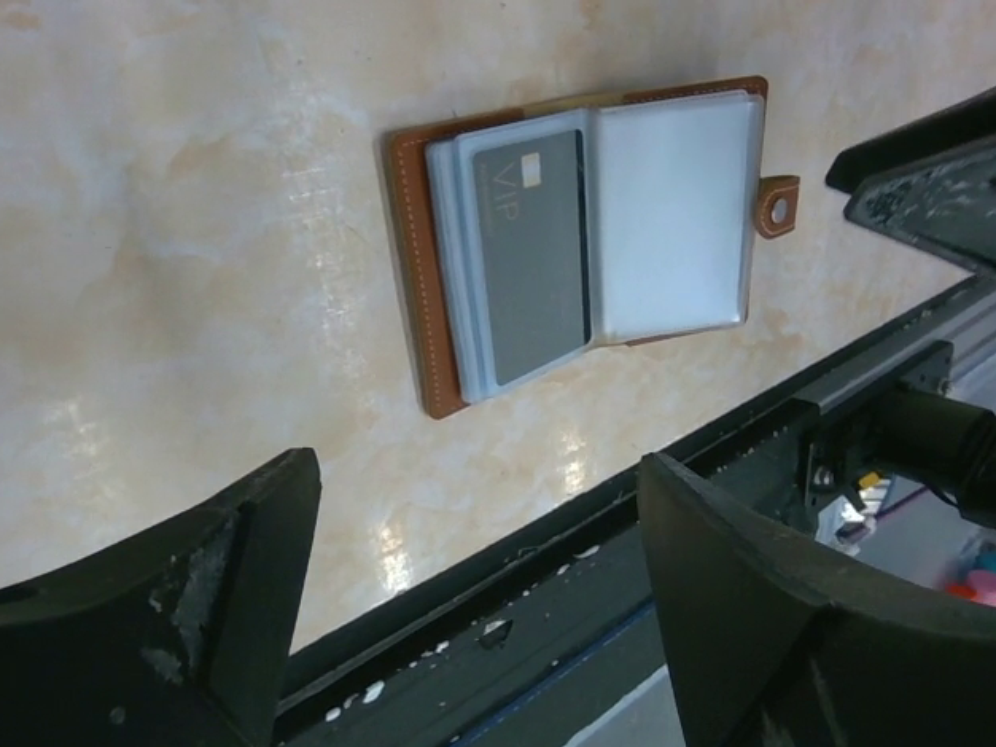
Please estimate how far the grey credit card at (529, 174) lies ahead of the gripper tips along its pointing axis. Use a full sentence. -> The forward distance from the fingertips along the gripper's pointing direction to the grey credit card at (529, 174) is 13.0cm.
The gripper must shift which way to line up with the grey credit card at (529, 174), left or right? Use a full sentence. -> With the gripper as reference, the grey credit card at (529, 174) sits to the right.
